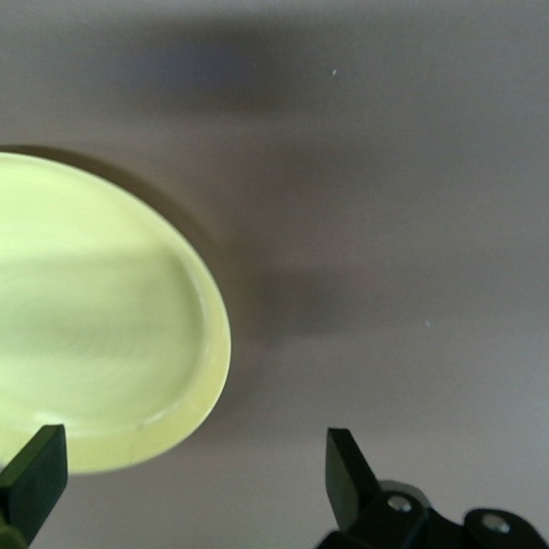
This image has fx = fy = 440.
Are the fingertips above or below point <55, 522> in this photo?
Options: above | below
above
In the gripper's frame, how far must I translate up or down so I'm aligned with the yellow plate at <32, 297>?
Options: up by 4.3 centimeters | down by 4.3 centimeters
up by 4.3 centimeters
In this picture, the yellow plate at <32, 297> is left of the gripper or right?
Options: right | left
left
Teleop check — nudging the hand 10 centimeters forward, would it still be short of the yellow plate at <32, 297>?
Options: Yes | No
No
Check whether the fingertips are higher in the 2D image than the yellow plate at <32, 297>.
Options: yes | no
no
